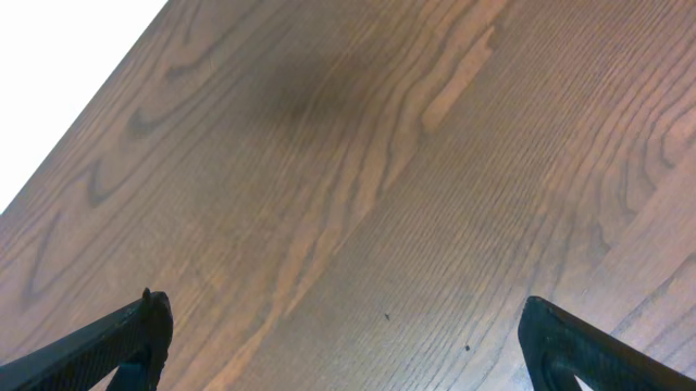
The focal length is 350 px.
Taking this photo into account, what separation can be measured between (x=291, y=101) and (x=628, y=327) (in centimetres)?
36.2

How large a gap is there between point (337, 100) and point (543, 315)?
0.31 m

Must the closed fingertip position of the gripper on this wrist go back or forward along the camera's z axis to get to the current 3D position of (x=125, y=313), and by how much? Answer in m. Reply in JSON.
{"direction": "back", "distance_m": 0.017}

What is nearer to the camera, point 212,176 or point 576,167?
point 576,167

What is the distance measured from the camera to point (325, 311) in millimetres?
331

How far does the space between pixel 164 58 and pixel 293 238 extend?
26.8cm

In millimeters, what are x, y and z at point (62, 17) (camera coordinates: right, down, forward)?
(-281, -175, 348)

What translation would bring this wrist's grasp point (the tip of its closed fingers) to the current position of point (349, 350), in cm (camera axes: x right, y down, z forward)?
(0.5, 10.8, 22.6)

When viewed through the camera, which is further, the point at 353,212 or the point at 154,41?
the point at 154,41

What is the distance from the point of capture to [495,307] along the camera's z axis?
0.30 metres

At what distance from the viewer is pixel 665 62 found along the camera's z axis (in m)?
0.31

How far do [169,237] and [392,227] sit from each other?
0.24 metres

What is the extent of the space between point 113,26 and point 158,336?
1.416 ft

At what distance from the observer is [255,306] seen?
0.34 metres

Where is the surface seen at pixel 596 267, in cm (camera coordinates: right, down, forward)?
(21.1, 6.2, 29.2)

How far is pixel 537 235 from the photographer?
1.000ft

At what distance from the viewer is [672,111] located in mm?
299

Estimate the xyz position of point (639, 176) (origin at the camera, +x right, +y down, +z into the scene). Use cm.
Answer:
(25.1, -1.5, 29.6)

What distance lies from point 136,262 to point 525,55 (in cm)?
44.7

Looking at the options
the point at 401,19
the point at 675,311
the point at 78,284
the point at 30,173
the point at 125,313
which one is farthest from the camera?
the point at 30,173

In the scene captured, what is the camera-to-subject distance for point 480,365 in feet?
0.98

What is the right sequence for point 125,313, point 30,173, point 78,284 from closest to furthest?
point 125,313, point 78,284, point 30,173

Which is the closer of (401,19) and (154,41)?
(401,19)

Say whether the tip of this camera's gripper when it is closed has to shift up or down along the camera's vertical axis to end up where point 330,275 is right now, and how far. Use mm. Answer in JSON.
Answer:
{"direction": "down", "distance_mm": 42}

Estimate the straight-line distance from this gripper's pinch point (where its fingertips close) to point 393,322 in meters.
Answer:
0.24

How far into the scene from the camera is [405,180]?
1.098 ft

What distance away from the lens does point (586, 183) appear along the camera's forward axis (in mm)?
304
